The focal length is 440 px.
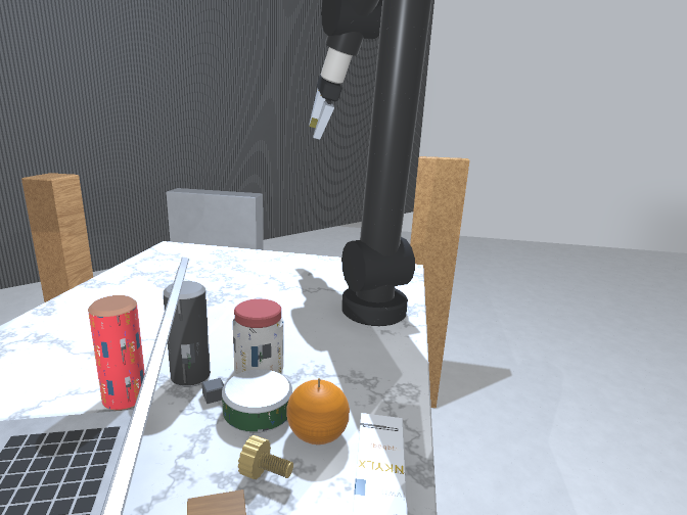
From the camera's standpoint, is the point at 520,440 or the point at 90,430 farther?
the point at 520,440

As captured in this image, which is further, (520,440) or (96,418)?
(520,440)

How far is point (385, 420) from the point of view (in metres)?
0.48

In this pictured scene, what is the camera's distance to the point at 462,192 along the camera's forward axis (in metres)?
1.70

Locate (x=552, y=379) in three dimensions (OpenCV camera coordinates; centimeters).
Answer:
(103.5, 60.7, 229.2)

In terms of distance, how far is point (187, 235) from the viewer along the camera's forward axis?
7.556 feet

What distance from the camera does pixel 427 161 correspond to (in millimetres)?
1682

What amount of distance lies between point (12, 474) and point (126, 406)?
0.13 metres

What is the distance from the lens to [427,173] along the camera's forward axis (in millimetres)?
1695

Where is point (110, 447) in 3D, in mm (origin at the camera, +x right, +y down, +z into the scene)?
(-244, 199, 448)

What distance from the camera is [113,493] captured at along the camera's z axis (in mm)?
179

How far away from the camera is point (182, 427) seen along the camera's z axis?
0.50 meters

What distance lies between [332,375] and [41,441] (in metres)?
0.35

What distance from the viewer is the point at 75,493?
39.2 centimetres

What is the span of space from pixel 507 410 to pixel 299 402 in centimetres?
181.7

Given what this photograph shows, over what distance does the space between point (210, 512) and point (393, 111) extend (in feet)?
1.83

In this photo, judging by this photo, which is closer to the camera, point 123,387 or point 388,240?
point 123,387
